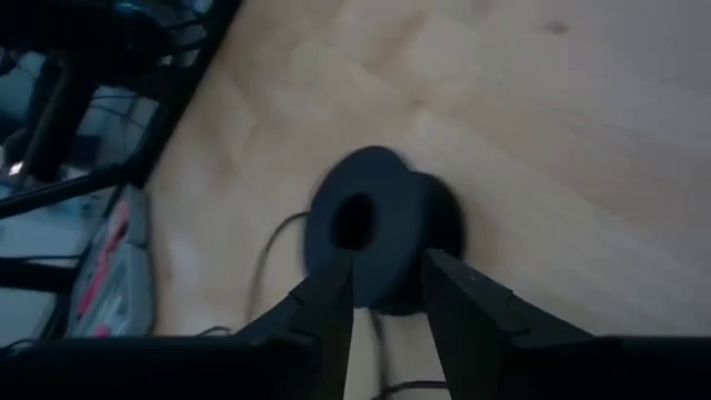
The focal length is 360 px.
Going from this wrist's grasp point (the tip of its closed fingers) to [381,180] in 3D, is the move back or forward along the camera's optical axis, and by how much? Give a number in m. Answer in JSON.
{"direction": "forward", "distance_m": 0.037}

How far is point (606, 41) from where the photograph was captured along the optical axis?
13.3 cm

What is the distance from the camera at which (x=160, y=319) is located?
34.0cm

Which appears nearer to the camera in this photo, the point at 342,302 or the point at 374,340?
the point at 342,302

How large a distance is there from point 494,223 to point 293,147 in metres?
0.168

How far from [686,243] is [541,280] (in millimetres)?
40

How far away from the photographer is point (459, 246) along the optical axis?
0.146 m

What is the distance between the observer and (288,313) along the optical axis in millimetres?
65

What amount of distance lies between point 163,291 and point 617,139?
0.380 m

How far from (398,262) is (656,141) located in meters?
0.091

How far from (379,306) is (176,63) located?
47.8cm

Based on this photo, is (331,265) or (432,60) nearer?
(331,265)

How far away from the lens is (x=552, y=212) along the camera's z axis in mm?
127

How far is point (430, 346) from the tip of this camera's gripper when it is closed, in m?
0.056

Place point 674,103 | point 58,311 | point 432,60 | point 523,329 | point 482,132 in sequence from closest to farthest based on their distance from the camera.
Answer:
point 523,329 < point 674,103 < point 482,132 < point 432,60 < point 58,311

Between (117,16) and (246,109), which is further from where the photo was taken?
(117,16)

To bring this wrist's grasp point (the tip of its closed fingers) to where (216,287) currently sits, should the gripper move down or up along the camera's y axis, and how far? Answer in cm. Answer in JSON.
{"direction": "down", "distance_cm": 4.9}

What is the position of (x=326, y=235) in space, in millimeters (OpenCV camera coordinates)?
(-14, 14, 158)

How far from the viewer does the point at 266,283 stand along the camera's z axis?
23.9cm

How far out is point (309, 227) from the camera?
0.547 ft

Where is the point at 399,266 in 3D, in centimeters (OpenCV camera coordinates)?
(1.5, 2.3, 12.9)

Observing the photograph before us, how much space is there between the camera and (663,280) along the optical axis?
3.98 inches

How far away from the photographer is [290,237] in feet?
0.774

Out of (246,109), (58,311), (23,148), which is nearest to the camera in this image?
(246,109)

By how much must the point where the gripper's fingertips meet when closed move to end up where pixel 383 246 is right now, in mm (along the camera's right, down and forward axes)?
(-1, -2, 27)

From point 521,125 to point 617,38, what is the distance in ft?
0.142

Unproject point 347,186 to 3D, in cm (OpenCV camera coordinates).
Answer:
(-0.5, -0.7, 15.9)
